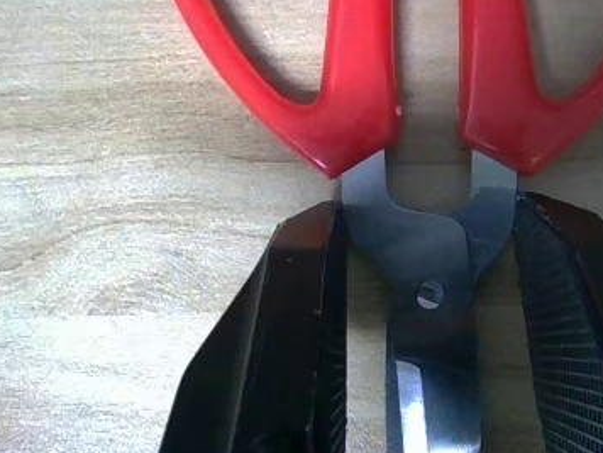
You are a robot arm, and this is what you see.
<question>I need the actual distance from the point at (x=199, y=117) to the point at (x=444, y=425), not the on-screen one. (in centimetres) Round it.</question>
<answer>6 cm</answer>
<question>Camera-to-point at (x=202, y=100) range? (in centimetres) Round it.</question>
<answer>11 cm</answer>
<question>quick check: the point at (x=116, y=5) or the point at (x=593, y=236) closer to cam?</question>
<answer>the point at (x=593, y=236)</answer>
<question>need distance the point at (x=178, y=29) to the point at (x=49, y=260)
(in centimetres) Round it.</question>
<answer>4 cm</answer>
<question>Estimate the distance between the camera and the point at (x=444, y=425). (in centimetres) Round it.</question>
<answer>10 cm</answer>
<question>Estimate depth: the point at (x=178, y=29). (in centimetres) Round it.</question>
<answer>11 cm</answer>
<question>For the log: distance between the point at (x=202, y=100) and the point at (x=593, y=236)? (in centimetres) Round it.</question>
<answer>6 cm</answer>
